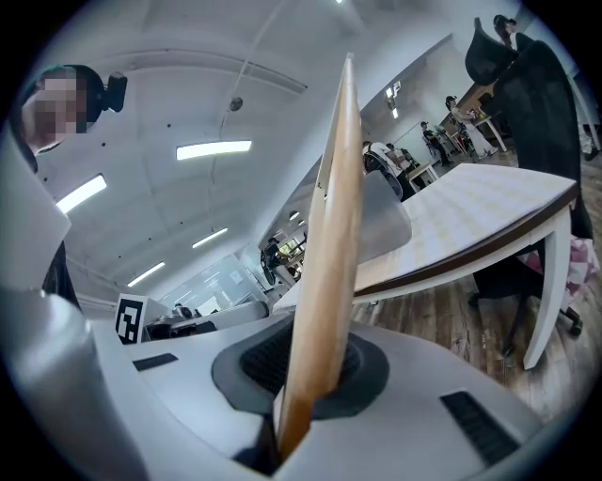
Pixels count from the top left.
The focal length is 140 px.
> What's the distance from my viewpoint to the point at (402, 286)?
31 centimetres
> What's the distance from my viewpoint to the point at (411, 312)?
99 centimetres
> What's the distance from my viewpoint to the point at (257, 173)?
443 centimetres
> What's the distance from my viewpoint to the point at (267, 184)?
448 centimetres
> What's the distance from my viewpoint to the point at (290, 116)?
283 centimetres
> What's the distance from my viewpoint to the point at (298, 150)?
329 centimetres
